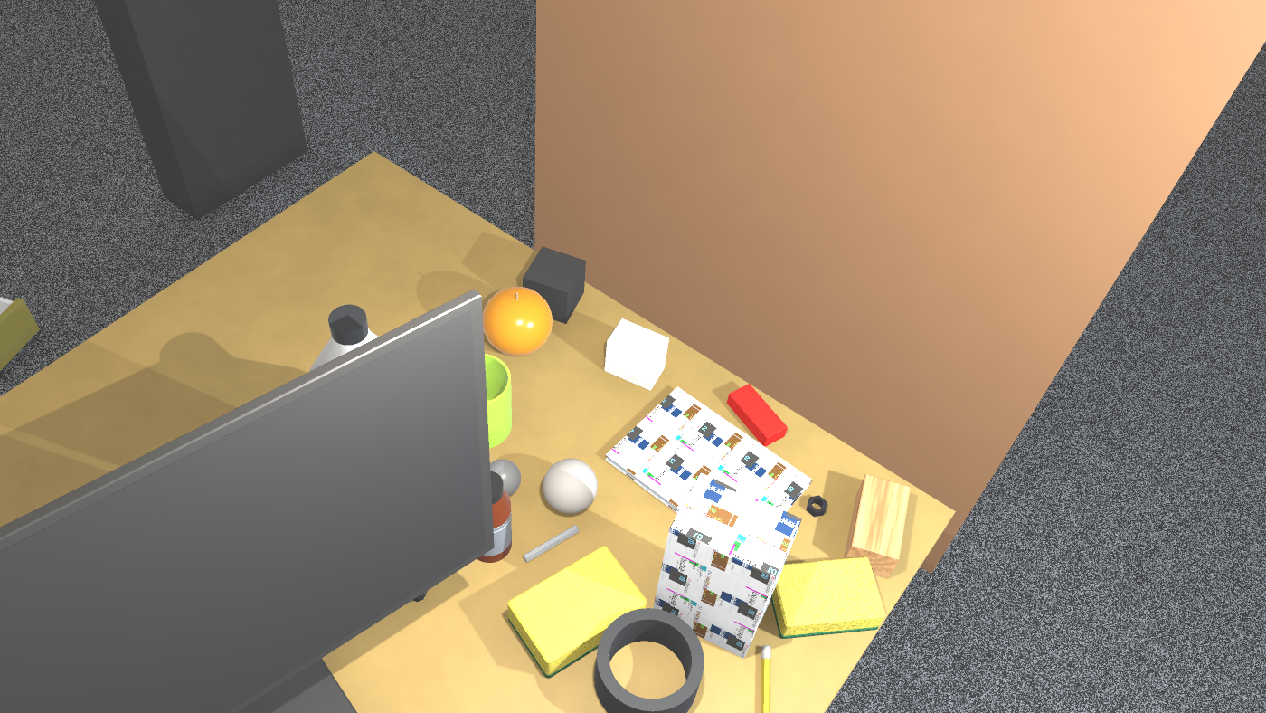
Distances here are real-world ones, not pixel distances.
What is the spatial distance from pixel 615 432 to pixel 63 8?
228.8 centimetres

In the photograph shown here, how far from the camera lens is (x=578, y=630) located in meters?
0.984

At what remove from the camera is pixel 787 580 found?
41.02 inches

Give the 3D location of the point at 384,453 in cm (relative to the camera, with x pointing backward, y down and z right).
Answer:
(-72.8, 6.7, -17.2)

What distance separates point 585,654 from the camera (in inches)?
39.58

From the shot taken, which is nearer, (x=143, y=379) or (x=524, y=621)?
(x=524, y=621)

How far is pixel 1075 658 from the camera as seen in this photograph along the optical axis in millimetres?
1761

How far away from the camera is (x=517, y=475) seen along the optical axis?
3.592ft

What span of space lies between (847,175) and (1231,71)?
486 millimetres

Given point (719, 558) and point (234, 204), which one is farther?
point (234, 204)

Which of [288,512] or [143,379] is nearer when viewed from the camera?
[288,512]

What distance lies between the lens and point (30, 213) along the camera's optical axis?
2.219 metres

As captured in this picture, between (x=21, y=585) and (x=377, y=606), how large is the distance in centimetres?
32.4

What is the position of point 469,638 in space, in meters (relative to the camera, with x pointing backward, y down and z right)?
(-1.011, 0.271, -0.157)

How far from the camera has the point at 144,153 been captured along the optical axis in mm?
2362

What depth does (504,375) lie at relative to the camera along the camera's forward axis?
113.2 centimetres

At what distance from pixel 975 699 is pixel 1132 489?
57.1 cm
